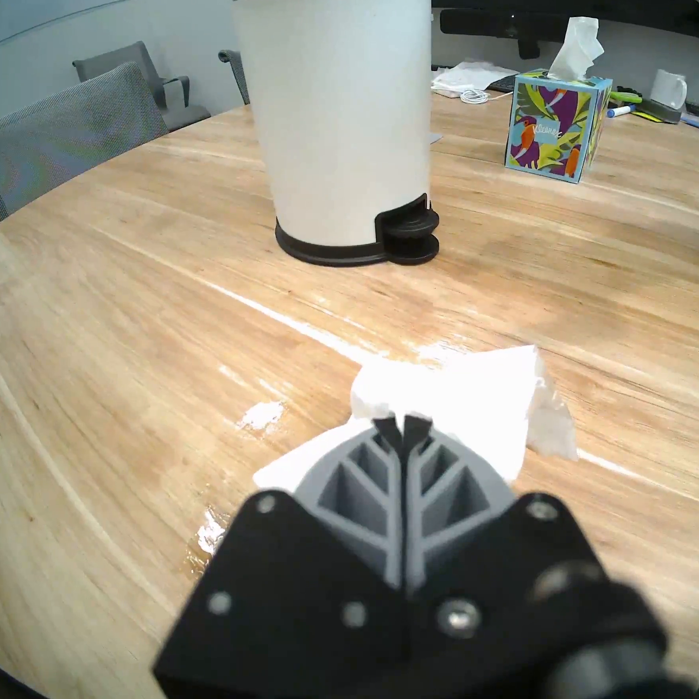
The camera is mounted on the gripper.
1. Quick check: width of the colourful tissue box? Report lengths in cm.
12.2 centimeters.
